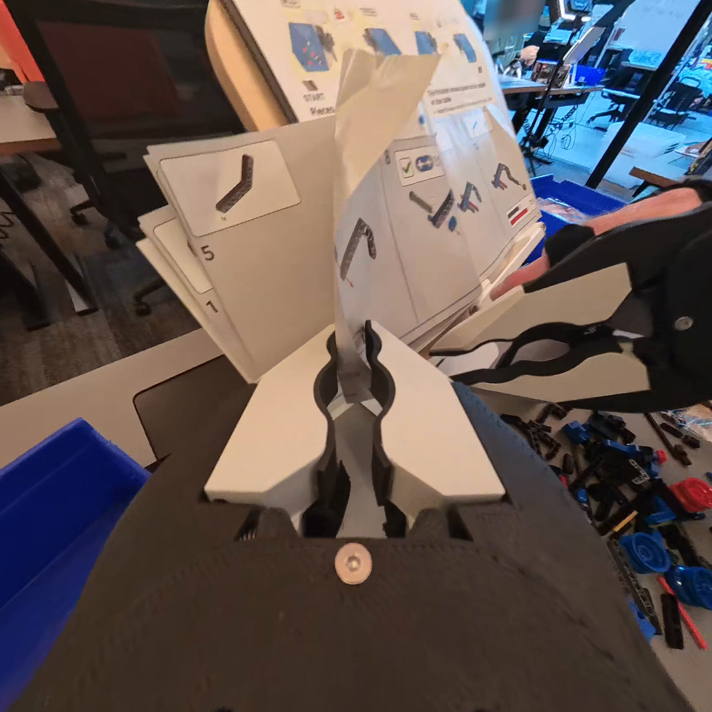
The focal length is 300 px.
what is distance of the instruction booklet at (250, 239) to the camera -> It's roughly 14.3 cm from the lens.
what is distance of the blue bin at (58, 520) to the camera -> It's roughly 23.3 cm from the lens.
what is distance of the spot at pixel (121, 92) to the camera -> It's roughly 77.8 cm from the lens.
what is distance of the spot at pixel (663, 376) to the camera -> It's roughly 14.5 cm from the lens.
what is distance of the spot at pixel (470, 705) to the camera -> It's roughly 3.6 cm from the lens.
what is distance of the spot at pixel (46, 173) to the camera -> It's roughly 222.2 cm from the lens.
